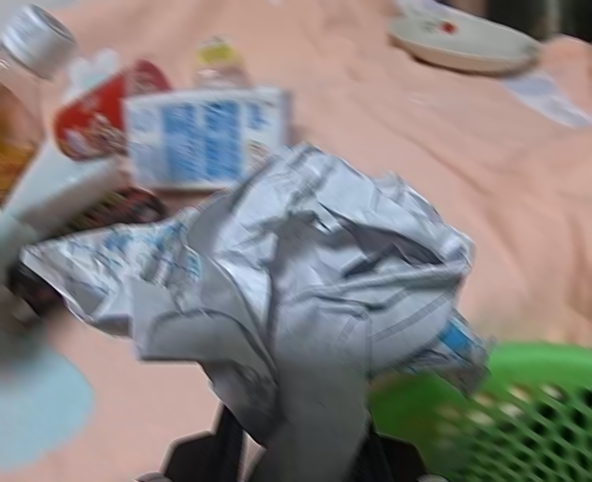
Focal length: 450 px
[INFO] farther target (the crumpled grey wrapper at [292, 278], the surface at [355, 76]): the surface at [355, 76]
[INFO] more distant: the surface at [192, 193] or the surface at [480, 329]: the surface at [192, 193]
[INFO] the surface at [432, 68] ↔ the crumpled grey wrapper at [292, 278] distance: 411 millimetres
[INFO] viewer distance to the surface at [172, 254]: 92 millimetres
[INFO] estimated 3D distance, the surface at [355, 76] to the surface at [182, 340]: 392 millimetres
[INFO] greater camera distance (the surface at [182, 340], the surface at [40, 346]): the surface at [40, 346]
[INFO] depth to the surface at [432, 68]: 427 millimetres
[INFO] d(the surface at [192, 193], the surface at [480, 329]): 202 millimetres
